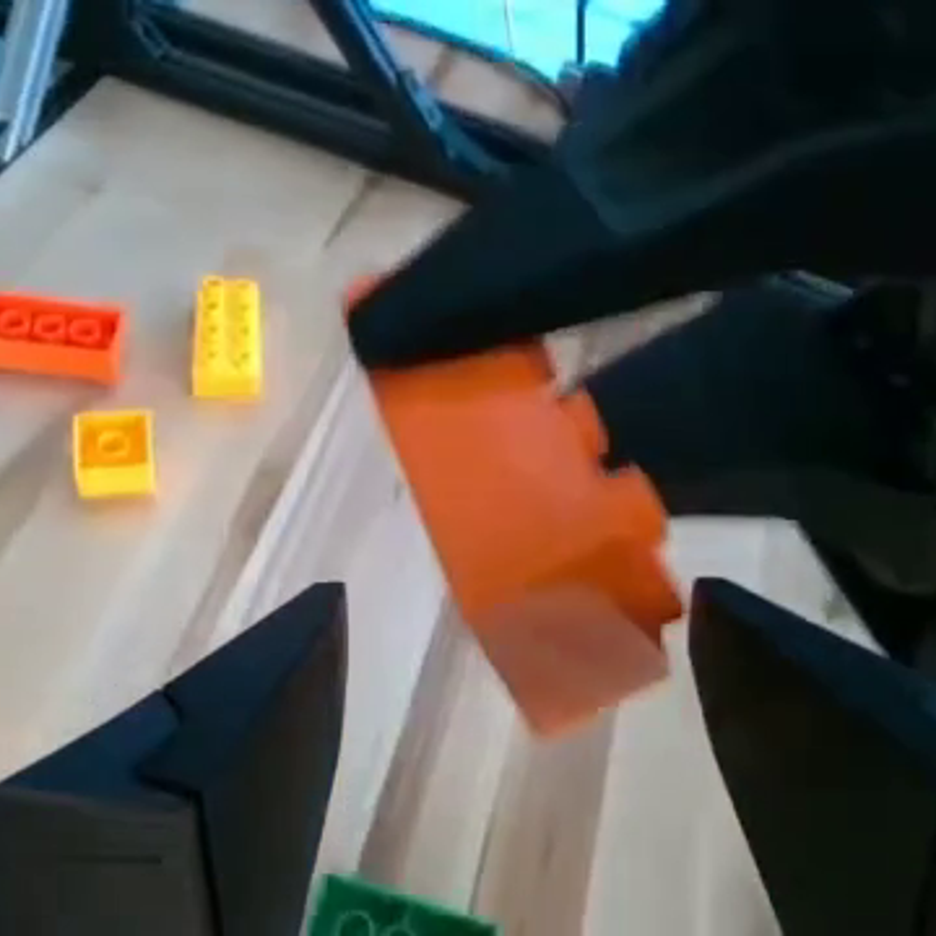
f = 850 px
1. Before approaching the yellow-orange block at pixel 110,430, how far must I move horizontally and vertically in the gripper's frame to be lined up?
0.160 m to the left, 0.059 m down
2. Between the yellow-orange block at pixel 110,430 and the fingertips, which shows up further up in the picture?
the yellow-orange block at pixel 110,430
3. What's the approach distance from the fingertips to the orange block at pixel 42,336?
0.290 m
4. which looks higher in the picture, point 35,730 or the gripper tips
the gripper tips
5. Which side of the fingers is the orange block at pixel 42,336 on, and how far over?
0.199 m to the left
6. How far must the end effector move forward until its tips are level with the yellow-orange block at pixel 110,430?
0.257 m
